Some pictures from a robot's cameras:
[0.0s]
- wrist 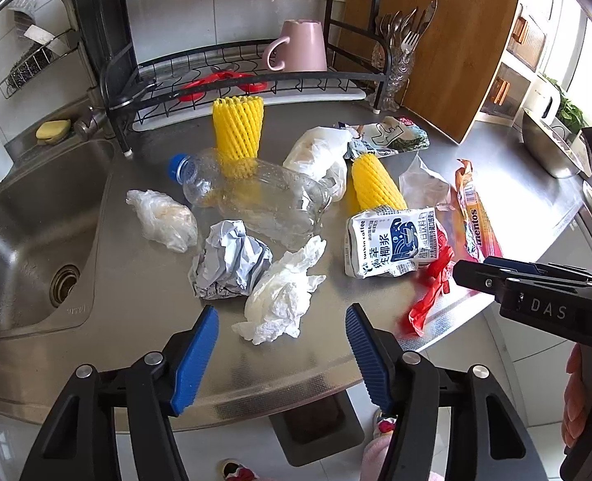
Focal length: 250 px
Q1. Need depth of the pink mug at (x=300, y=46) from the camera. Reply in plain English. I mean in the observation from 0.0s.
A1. The range from the camera to the pink mug at (x=300, y=46) is 0.319 m.

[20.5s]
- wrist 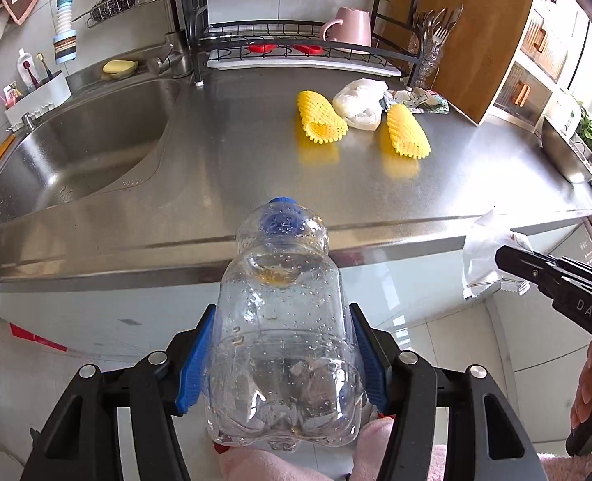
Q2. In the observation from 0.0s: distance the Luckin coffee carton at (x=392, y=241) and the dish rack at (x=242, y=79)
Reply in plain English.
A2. distance from the Luckin coffee carton at (x=392, y=241) to the dish rack at (x=242, y=79) is roughly 0.254 m

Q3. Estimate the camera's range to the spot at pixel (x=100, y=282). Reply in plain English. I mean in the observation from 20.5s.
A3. The photo places the spot at pixel (x=100, y=282) at a depth of 0.173 m.

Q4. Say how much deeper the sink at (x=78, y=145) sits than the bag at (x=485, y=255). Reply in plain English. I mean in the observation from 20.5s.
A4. The difference in camera distance, the sink at (x=78, y=145) minus the bag at (x=485, y=255), is 0.315 m.

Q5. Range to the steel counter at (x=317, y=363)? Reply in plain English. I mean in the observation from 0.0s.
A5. The steel counter at (x=317, y=363) appears at a camera distance of 0.170 m.

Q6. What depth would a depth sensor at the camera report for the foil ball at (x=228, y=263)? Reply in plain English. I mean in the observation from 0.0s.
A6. The foil ball at (x=228, y=263) has a depth from the camera of 0.162 m.

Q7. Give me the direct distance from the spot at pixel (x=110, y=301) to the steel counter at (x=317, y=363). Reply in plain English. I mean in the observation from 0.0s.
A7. The vector from the spot at pixel (x=110, y=301) to the steel counter at (x=317, y=363) has a length of 0.186 m.

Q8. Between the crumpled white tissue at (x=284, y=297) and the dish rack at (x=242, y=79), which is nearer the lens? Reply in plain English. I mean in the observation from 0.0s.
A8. Between the dish rack at (x=242, y=79) and the crumpled white tissue at (x=284, y=297), the lens is nearest to the crumpled white tissue.

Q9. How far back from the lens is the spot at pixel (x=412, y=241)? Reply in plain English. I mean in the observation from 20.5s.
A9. In camera coordinates, the spot at pixel (x=412, y=241) has a depth of 0.212 m.

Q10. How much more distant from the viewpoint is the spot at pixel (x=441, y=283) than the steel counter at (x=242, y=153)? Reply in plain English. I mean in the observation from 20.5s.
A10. The range offset of the spot at pixel (x=441, y=283) beyond the steel counter at (x=242, y=153) is 0.228 m.

